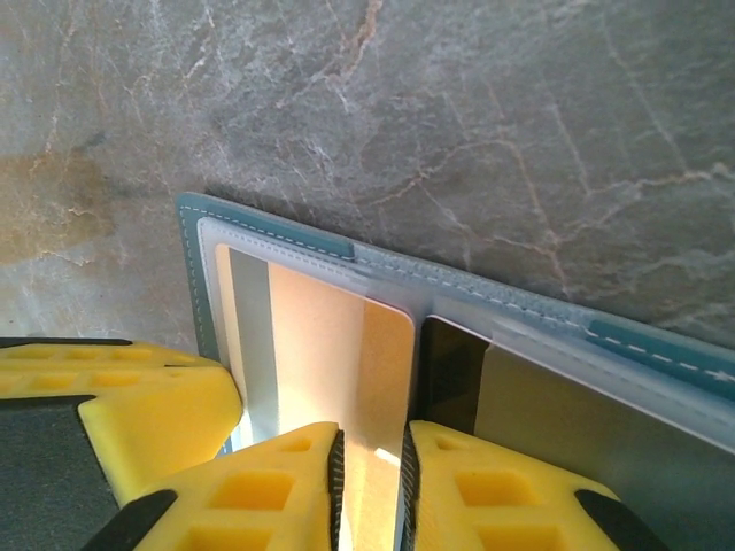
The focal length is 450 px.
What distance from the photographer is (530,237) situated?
2.71 inches

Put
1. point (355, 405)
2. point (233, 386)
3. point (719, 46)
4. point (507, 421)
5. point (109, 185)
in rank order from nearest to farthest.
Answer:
point (719, 46) < point (507, 421) < point (355, 405) < point (233, 386) < point (109, 185)

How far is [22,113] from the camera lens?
0.566 ft

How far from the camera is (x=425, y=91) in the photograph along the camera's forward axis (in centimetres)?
7.1

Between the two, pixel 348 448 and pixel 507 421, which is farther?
pixel 348 448

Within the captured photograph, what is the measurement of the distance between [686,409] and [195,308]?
119 millimetres

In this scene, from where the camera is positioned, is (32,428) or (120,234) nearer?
(32,428)

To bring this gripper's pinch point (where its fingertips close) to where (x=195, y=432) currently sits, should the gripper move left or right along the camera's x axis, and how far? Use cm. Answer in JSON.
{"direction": "left", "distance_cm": 4.3}

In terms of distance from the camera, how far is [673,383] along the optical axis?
2.39 inches

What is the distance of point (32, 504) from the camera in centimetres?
8.6

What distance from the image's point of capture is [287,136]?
0.092 meters

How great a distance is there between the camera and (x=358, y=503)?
105 mm

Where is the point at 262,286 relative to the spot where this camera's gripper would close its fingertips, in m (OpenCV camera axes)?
(-0.026, -0.032, 0.010)

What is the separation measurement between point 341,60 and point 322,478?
0.070 m

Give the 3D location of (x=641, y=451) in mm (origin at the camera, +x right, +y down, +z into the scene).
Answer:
(38, 25, 63)

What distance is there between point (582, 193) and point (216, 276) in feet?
0.290

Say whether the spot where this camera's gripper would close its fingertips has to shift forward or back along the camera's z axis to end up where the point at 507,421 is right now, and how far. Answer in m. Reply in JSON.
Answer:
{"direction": "back", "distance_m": 0.018}

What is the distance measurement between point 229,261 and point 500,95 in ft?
0.241

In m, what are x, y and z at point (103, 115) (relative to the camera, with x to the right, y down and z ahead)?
(-0.082, -0.048, 0.135)

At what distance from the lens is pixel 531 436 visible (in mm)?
73

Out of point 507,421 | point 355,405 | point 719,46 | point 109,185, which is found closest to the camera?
point 719,46

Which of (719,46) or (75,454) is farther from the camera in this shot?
(75,454)

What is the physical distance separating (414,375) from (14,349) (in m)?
0.110

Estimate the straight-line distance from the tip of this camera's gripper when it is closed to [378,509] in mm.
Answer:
20

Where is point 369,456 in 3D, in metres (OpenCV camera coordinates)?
(-0.001, 0.040, 0.098)

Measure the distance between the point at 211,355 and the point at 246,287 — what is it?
3.5 cm

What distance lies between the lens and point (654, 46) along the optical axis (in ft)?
0.170
